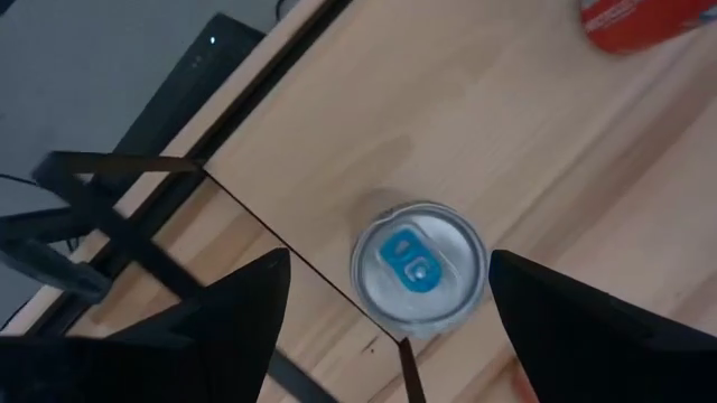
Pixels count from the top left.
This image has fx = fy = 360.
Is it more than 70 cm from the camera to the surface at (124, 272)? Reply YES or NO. NO
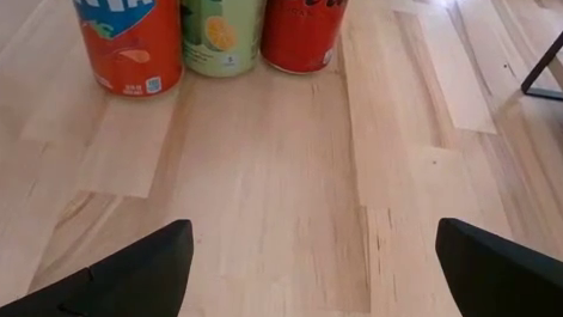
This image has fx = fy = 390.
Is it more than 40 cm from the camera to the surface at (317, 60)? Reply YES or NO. NO
